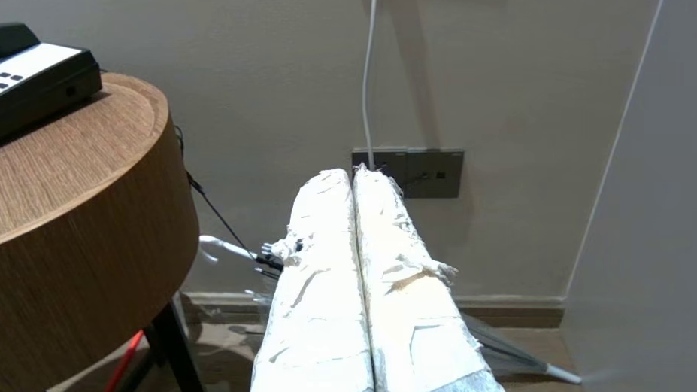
real distance point 546,186 to point 265,205:
45.5cm
distance from camera to point 146,54:
67.4cm
real distance point 146,54 to point 135,174:
34.6cm
more distant of point 135,174 / point 581,179:
Point 581,179
viewer distance to point 546,186:
78.9cm
point 469,156 distance from lens:
76.0cm
camera range to point 265,205:
83.2cm
